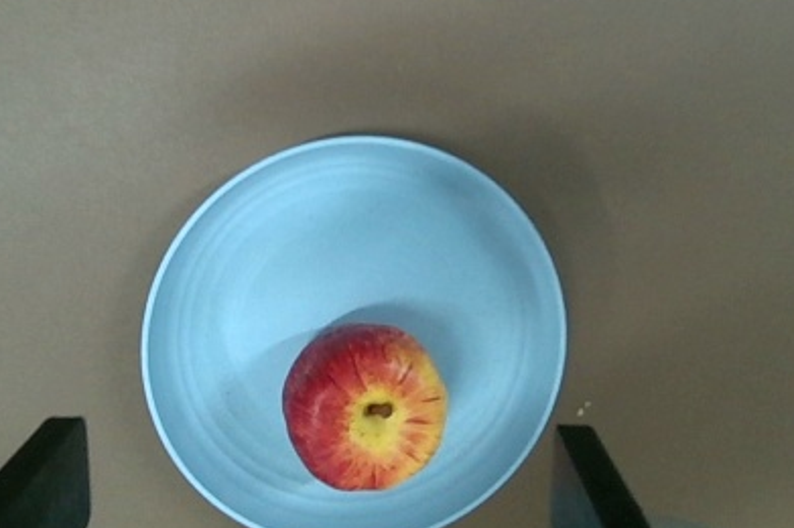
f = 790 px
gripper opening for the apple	6.9 centimetres.
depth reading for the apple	32.8 centimetres.
